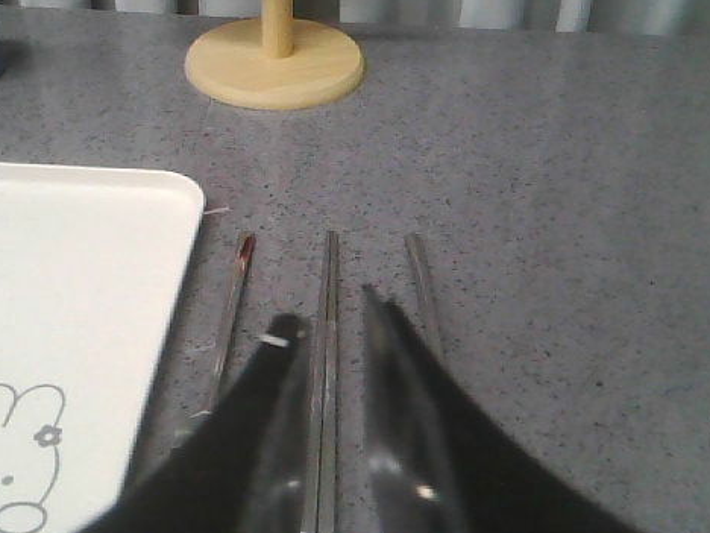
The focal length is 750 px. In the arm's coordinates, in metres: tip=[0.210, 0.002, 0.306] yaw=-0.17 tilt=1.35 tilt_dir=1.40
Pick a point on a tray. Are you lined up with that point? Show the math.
Tray: pixel (12, 293)
Where the gripper would land if lowered straight down: below the image
Error right in the image ≈ -0.174 m
Error up in the image ≈ 0.217 m
Image right, in the arm's axes = (cos(yaw), sin(yaw)) = (cos(-0.17), sin(-0.17)) = (0.986, -0.169)
Image up, in the arm's axes = (-sin(yaw), cos(yaw)) = (0.169, 0.986)
Move = error right * image right + error up * image up = -0.174 * (0.986, -0.169) + 0.217 * (0.169, 0.986) = (-0.135, 0.243) m
New position = tip + move = (0.210, 0.002) + (-0.135, 0.243) = (0.075, 0.245) m
Length of the move = sqrt((-0.135)^2 + 0.243^2) = 0.278 m
Lined up (within 0.02 m)? 0.278 >= 0.02, so no
